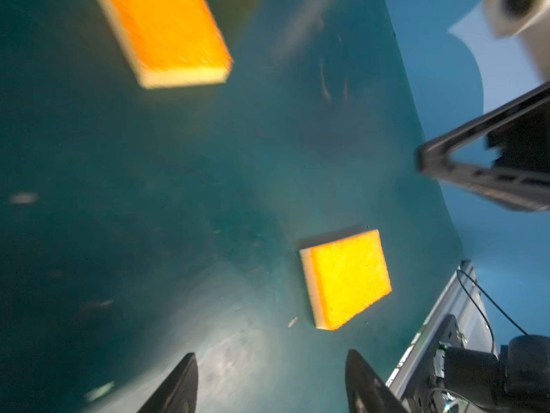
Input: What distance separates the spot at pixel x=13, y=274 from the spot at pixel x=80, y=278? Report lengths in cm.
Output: Around 2.5 centimetres.
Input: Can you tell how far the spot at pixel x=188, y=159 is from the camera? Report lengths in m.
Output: 0.171 metres from the camera.
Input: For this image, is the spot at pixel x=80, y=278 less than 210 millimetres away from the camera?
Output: Yes.
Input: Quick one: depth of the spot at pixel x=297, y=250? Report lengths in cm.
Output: Looks like 21.8 centimetres.
